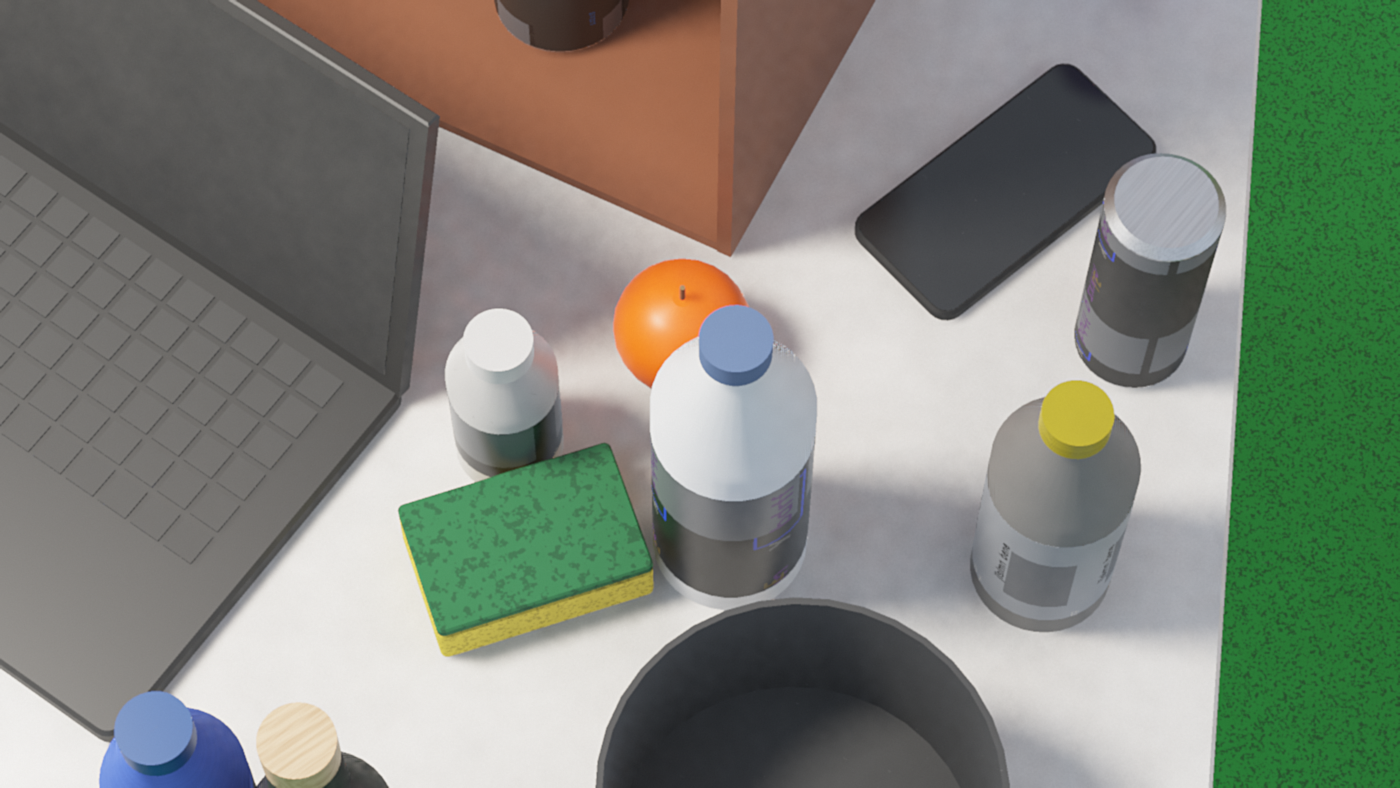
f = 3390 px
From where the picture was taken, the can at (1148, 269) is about 5 feet away.
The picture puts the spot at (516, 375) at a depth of 5 feet.
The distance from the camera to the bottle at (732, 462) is 5 feet.
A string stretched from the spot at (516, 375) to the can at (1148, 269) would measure 1 foot.
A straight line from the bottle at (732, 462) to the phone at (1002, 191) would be 1 foot long.
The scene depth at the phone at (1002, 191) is 5 feet.
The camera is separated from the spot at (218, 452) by 5 feet.
